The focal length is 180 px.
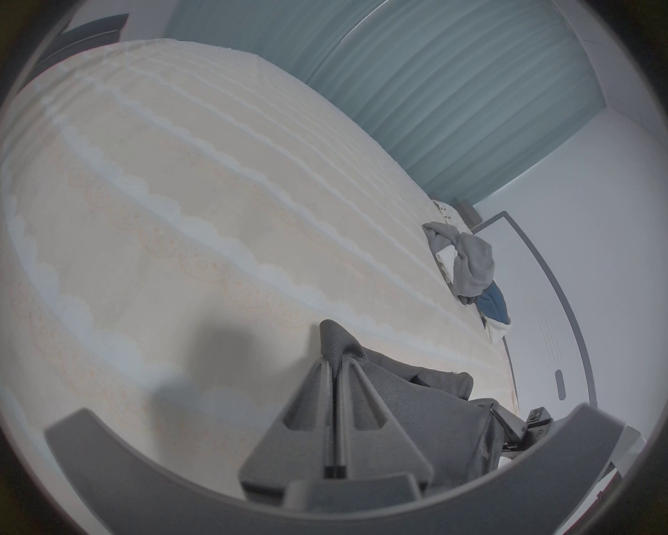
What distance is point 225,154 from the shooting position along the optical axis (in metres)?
0.129

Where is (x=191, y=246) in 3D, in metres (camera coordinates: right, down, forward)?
(-0.079, -0.012, 0.084)

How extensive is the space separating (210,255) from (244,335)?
48 millimetres

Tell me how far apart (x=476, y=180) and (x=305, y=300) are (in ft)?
6.047

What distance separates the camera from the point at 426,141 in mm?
1076

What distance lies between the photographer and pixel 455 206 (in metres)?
1.454

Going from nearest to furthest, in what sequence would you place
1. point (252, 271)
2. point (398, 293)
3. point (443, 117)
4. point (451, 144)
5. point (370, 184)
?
point (252, 271) < point (398, 293) < point (370, 184) < point (443, 117) < point (451, 144)

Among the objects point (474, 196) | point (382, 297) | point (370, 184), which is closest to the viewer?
point (382, 297)

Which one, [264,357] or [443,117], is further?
[443,117]

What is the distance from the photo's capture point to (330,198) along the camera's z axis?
202 mm

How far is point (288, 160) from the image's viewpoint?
188mm

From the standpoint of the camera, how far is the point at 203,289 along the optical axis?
80mm

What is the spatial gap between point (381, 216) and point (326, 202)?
4.76 inches

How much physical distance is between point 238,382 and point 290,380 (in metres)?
0.028

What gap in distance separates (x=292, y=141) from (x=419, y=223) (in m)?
0.377

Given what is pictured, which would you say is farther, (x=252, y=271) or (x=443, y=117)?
(x=443, y=117)

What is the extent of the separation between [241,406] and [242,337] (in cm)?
3.4

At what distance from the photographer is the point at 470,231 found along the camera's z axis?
1230 mm

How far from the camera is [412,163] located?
123.1 centimetres

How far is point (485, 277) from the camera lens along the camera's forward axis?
34.5cm

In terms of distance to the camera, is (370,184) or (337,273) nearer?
(337,273)

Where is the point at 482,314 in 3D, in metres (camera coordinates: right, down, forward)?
(0.543, 0.171, 0.529)

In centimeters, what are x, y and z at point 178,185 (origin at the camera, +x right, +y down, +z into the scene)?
(-10.3, -5.5, 9.1)
